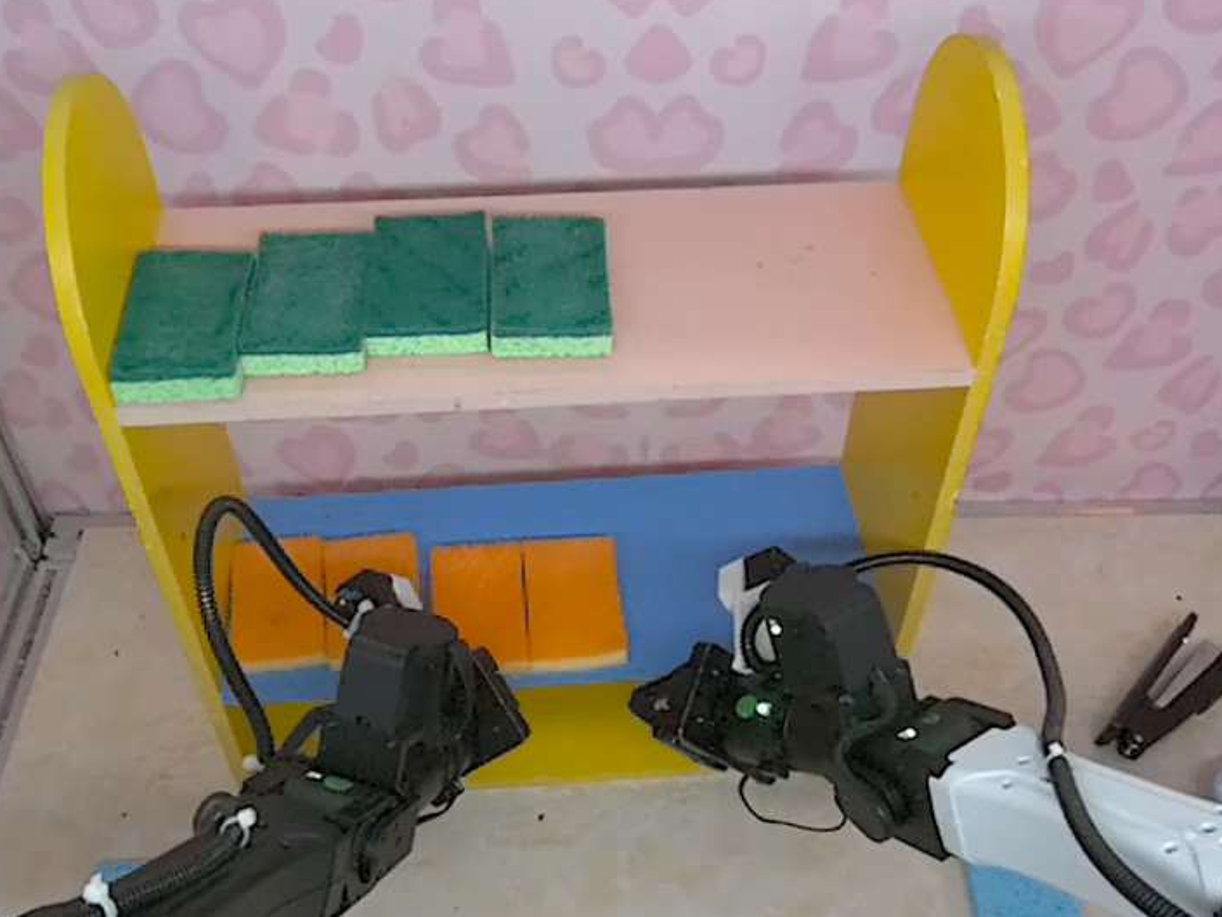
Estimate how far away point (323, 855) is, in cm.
63.7
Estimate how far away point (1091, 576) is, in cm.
119.9
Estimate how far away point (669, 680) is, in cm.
87.5
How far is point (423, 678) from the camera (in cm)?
72.1
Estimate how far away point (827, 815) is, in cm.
102.2
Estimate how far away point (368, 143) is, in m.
0.986
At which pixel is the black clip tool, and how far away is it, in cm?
(1144, 718), 105.0 cm
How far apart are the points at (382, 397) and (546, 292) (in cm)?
11.7
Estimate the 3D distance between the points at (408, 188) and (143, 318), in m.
0.330
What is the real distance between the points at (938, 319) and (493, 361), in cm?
27.0
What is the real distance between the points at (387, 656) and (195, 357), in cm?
19.9
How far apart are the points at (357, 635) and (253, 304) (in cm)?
20.8
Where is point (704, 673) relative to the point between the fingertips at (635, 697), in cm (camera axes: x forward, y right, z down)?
-10.2, 3.9, -2.1
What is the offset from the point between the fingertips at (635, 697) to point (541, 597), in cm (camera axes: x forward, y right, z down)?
5.7, -6.7, -7.2
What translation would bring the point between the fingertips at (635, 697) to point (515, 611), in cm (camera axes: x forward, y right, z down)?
4.7, -8.6, -6.1
